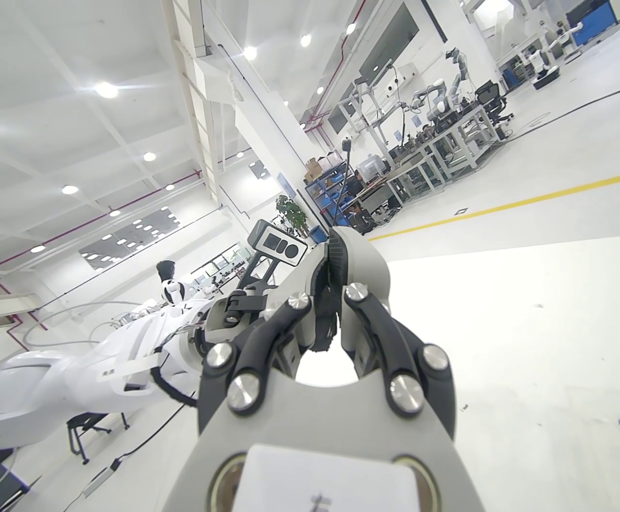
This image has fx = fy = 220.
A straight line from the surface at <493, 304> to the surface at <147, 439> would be 372.9cm long.
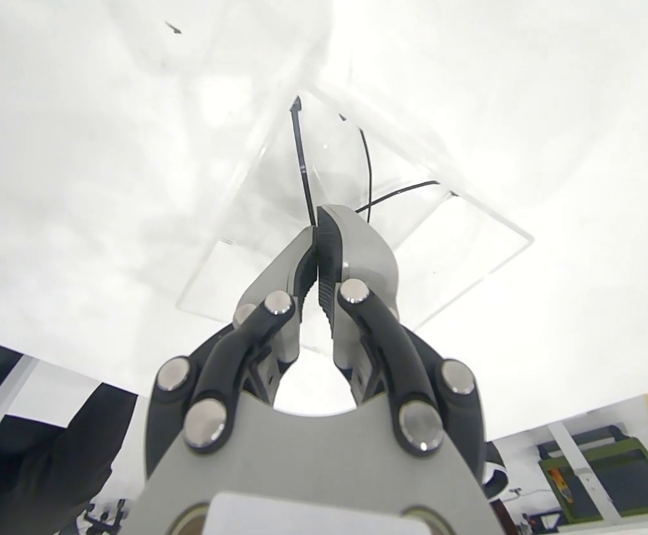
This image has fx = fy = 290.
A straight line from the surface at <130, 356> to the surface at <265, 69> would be 21.5cm long.
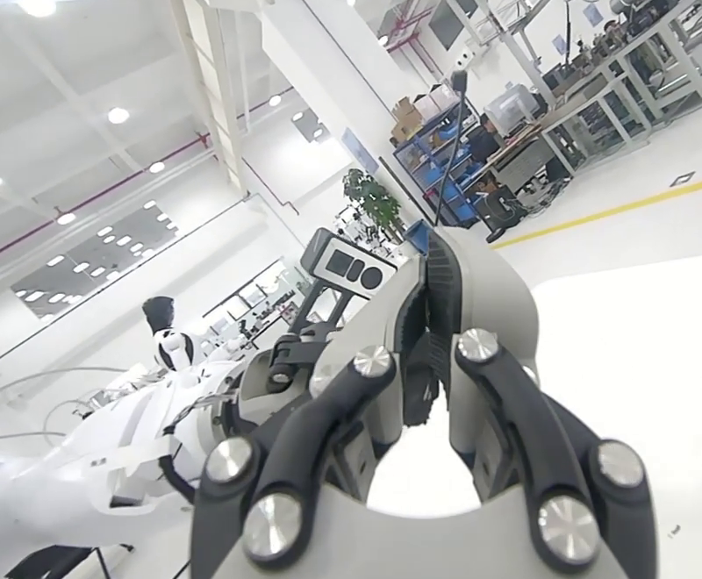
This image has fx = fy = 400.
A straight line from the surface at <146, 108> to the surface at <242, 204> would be 195.9cm long.
